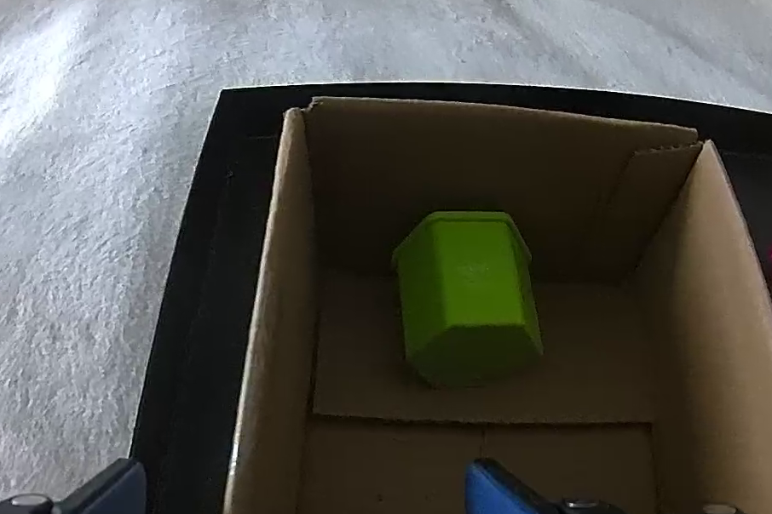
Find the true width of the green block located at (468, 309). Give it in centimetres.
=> 4.6 centimetres.
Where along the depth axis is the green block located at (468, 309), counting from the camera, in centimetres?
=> 20.1 centimetres.
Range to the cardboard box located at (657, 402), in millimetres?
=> 215 millimetres.
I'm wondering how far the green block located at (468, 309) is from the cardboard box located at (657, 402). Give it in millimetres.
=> 91 millimetres.
